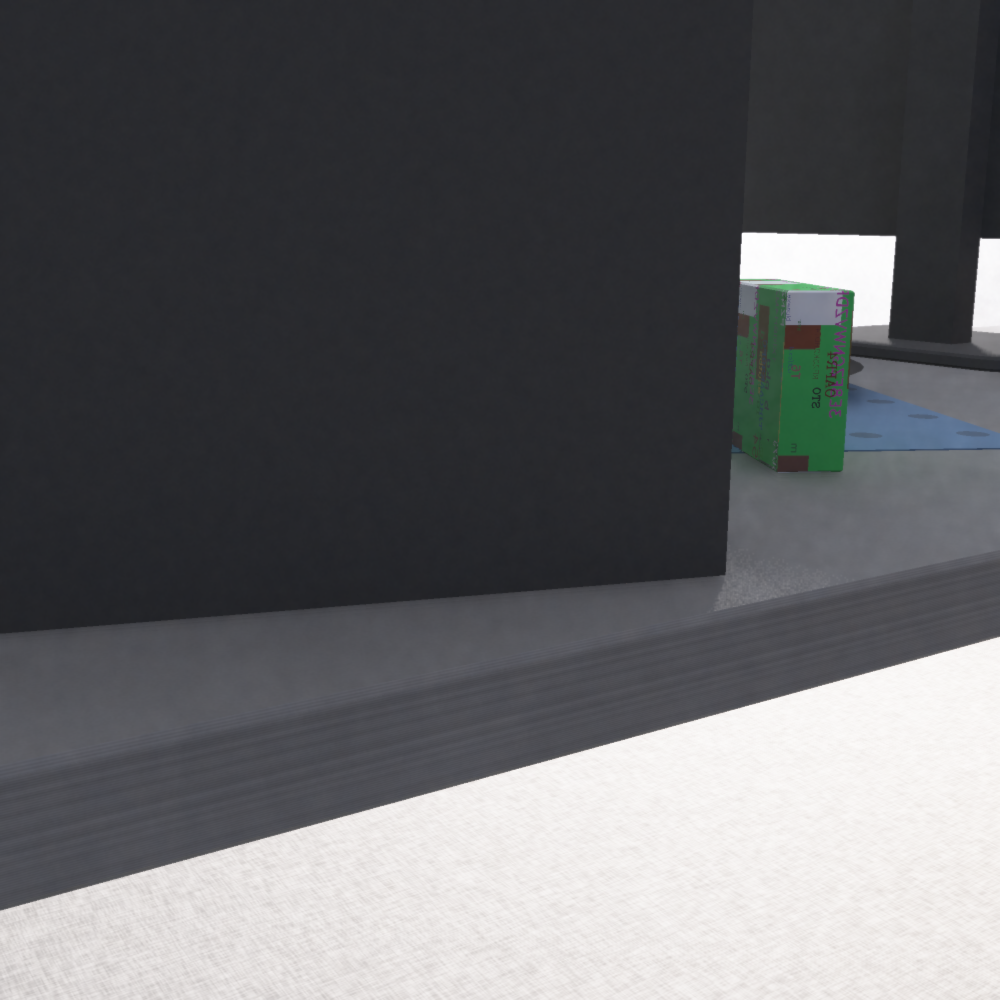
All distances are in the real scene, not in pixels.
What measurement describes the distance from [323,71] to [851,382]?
55.7cm

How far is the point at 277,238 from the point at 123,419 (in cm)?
5.7

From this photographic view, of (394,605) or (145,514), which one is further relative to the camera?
(394,605)

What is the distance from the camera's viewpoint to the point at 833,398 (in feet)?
1.669

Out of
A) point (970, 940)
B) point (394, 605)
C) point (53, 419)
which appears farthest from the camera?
point (970, 940)

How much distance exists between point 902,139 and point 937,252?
0.104 m

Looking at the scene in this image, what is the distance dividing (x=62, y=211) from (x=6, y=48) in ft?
0.120

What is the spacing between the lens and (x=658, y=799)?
1791mm

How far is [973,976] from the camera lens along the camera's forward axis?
1381 millimetres

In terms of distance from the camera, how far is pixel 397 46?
0.310 meters

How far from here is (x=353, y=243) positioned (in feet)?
1.040

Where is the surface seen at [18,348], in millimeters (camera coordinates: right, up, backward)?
(-112, 35, -299)

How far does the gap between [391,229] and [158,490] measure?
0.282 feet

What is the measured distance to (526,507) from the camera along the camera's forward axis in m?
0.345

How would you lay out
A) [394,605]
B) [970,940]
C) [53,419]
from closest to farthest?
[53,419] → [394,605] → [970,940]

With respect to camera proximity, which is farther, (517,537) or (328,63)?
(517,537)

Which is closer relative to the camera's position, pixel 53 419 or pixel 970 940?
pixel 53 419

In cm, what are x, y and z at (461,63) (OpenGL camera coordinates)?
(-0.9, 10.7, -31.5)

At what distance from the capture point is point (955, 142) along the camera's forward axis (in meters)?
0.915

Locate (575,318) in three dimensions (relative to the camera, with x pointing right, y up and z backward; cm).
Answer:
(2.0, 4.8, -33.8)

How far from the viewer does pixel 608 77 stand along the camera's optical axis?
327 millimetres

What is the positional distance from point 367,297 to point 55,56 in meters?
0.089

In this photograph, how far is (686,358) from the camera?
1.148 feet
